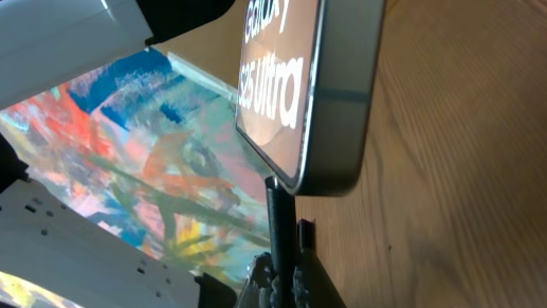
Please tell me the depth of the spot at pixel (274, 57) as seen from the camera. 0.06 metres
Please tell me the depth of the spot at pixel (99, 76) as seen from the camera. 0.84 metres
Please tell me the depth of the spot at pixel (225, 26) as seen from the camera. 0.73 metres
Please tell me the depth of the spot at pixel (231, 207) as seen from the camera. 1.11 metres
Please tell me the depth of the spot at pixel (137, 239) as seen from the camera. 1.26 metres
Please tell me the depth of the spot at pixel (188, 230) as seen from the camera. 1.20 metres
